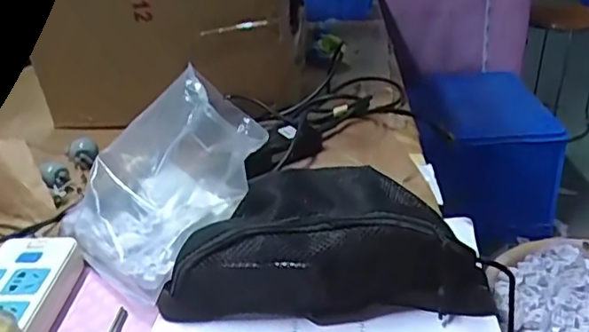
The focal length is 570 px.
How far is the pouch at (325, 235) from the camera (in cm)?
52.0
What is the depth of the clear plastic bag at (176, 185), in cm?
61.0
